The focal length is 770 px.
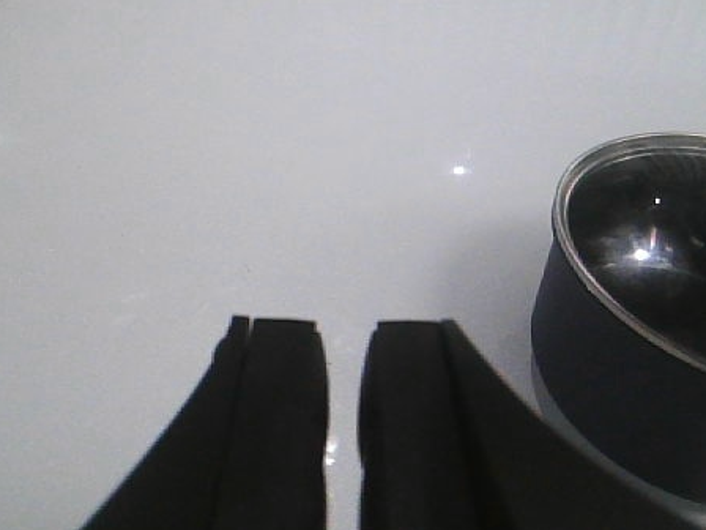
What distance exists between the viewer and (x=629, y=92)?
61.8 centimetres

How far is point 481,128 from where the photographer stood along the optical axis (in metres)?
0.567

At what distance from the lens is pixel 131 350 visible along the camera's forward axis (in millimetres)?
401

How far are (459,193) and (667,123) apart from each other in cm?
19.7

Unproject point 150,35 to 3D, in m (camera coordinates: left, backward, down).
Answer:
(0.171, -0.639, -0.194)

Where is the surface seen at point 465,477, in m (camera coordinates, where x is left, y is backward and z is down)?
(-0.013, -0.090, 0.024)

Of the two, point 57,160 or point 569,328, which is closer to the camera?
point 569,328

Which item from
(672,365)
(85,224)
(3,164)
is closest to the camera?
(672,365)

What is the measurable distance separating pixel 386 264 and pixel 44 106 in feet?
0.936

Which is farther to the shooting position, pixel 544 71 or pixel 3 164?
pixel 544 71

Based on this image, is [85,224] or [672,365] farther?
[85,224]

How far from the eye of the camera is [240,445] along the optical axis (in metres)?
0.088

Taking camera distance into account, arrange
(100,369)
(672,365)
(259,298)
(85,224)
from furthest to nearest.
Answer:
(85,224), (259,298), (100,369), (672,365)

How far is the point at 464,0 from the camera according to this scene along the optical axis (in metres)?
0.727

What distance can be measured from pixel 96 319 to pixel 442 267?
0.195m

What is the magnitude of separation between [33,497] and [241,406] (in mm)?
290

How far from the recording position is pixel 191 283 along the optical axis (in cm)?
43.8

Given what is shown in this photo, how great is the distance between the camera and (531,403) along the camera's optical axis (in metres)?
0.392

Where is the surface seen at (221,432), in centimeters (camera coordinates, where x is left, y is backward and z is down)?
(1.5, -9.0, 1.9)

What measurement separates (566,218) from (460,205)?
0.145 meters

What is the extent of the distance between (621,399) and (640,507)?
10.85 inches

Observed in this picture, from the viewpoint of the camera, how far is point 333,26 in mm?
673

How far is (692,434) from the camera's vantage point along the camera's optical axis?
32.4 centimetres
